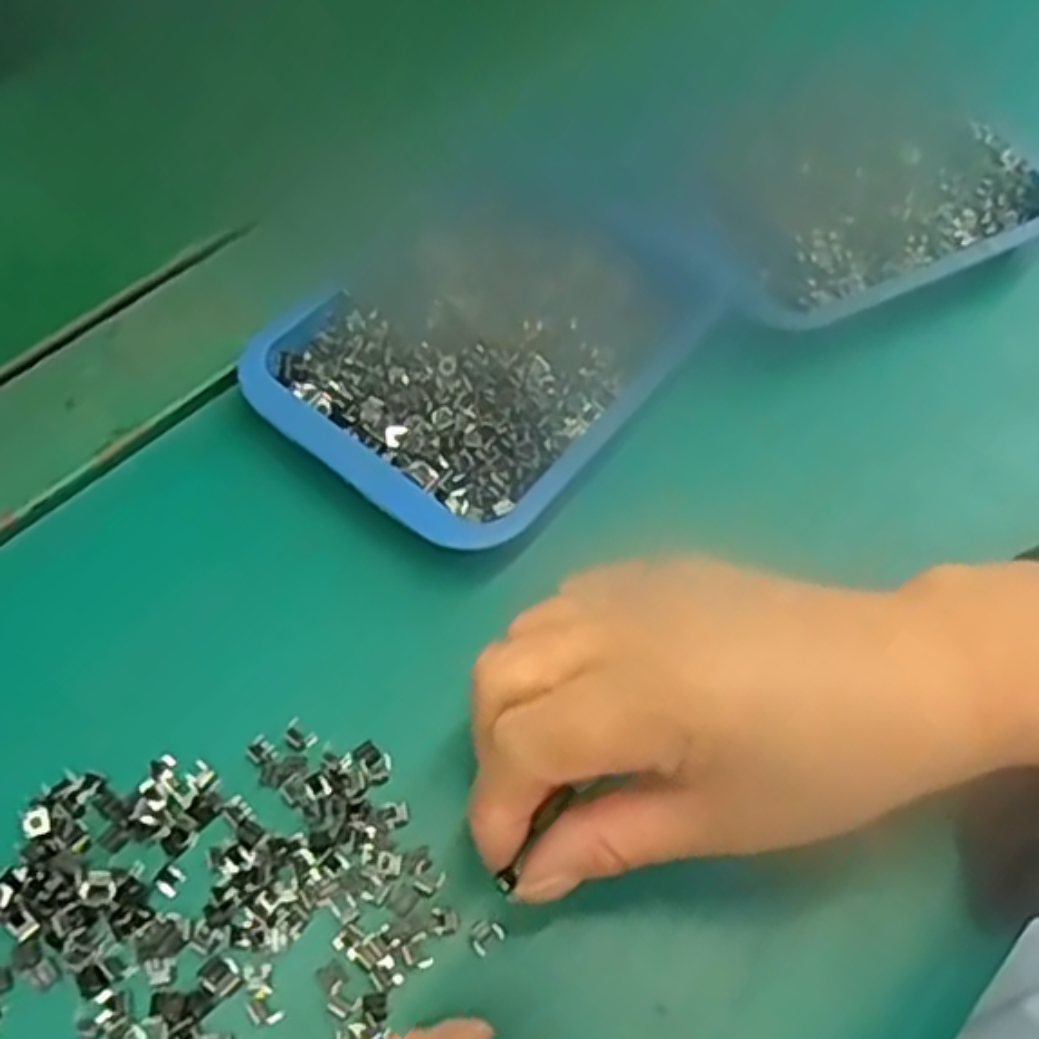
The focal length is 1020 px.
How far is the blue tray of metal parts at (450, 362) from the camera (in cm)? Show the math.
Endpoints: (637, 222), (374, 506)
True size ≈ 13.4 cm
Size in pixels = √((637 - 374)² + (506 - 222)²) = 387 px
Distance from the camera = focal length × true size / size in pixels = 1020 × 13.4 / 387 = 35.3 cm
